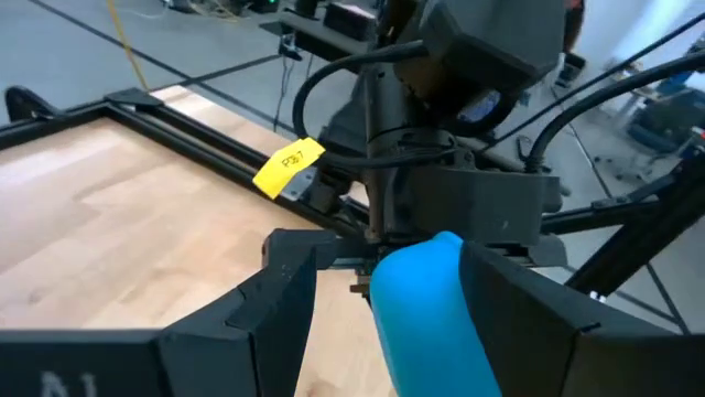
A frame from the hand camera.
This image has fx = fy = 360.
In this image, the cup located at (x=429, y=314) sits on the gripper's right.
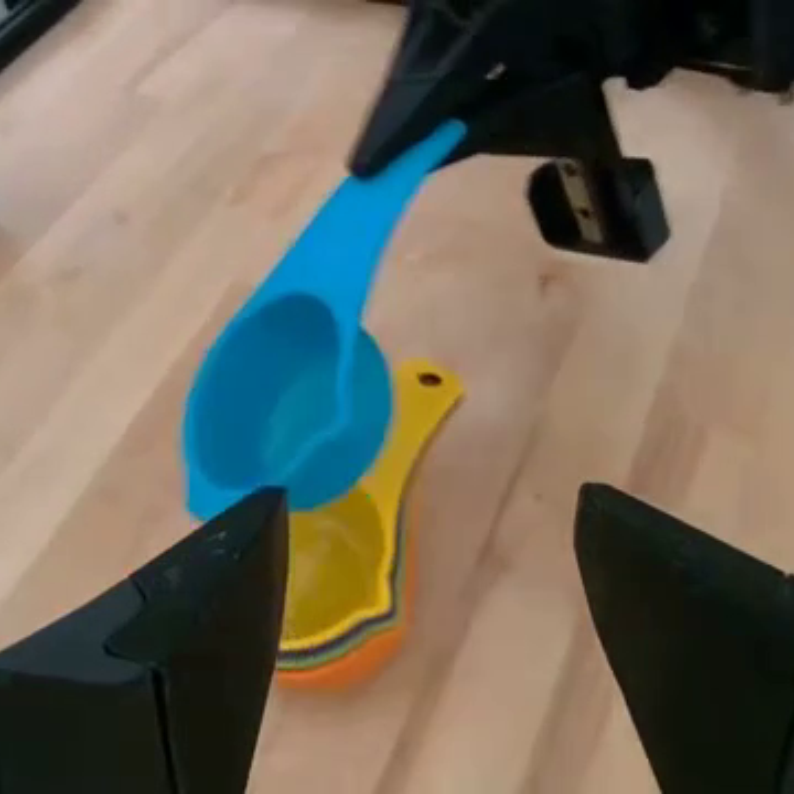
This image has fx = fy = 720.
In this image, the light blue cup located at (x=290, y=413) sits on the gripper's left.
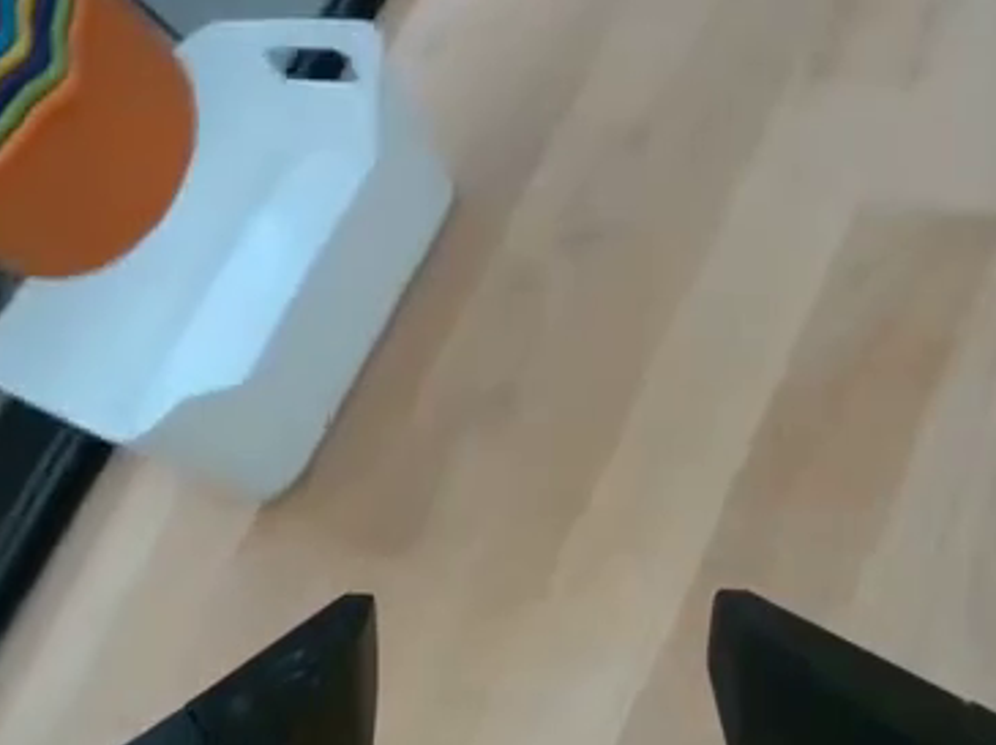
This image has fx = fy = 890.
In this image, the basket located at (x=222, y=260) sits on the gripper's left.
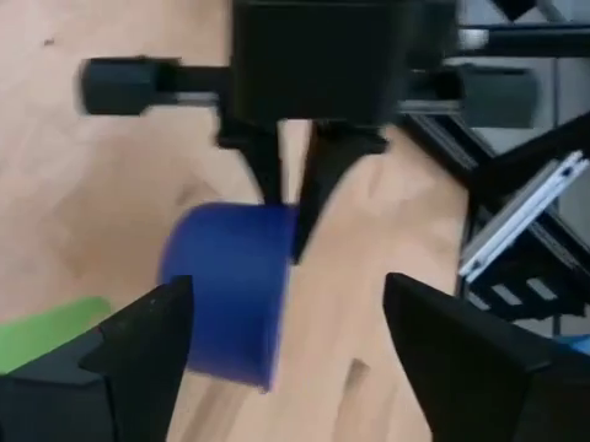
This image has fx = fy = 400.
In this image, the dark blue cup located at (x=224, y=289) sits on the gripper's left.
